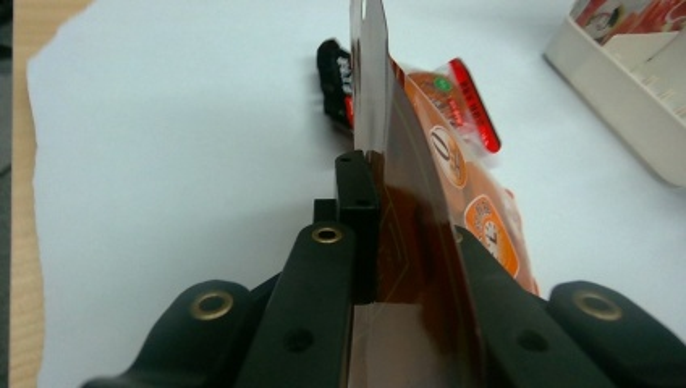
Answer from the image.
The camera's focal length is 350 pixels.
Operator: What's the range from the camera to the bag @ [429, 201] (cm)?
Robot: 7.2
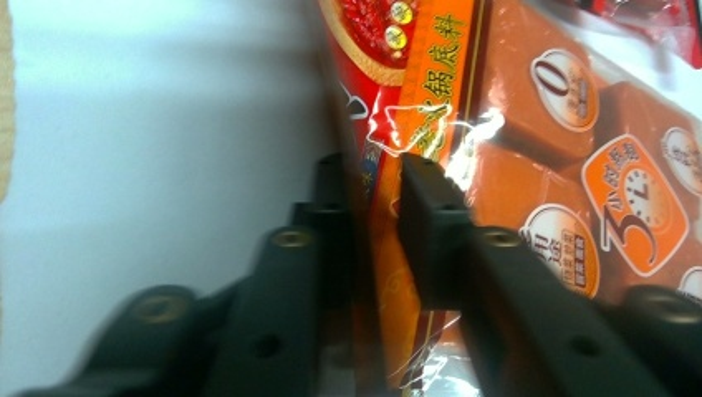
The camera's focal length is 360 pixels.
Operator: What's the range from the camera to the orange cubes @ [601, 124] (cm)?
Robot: 14.6
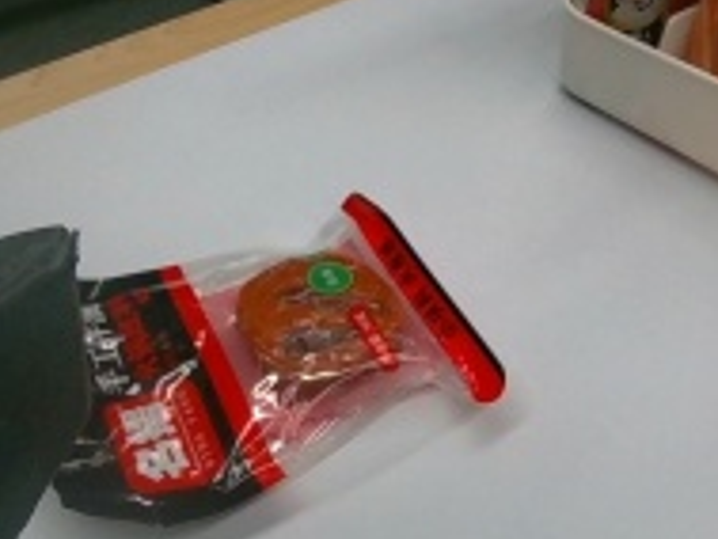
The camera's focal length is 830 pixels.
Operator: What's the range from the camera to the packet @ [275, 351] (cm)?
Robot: 28.8
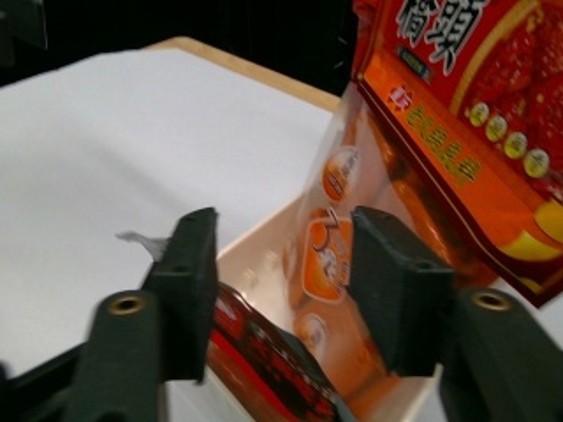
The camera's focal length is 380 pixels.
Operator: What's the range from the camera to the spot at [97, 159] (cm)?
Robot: 41.3
